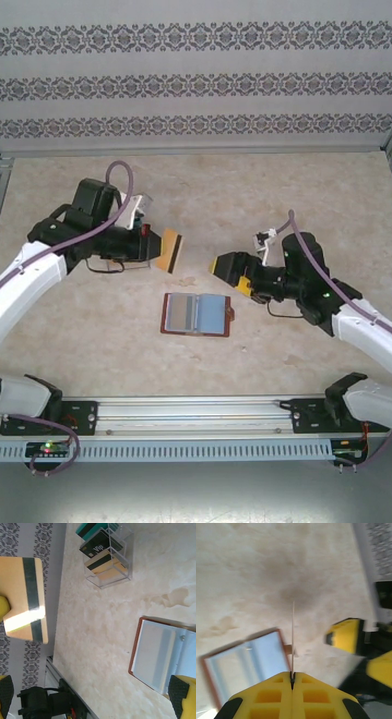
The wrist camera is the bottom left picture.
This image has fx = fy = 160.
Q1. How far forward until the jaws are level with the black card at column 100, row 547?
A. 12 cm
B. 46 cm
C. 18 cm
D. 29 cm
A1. D. 29 cm

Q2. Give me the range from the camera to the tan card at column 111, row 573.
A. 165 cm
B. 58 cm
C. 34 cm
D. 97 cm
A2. C. 34 cm

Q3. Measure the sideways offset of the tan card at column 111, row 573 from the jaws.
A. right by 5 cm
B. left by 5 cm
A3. A. right by 5 cm

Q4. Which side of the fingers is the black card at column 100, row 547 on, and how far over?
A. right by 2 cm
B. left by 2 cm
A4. A. right by 2 cm

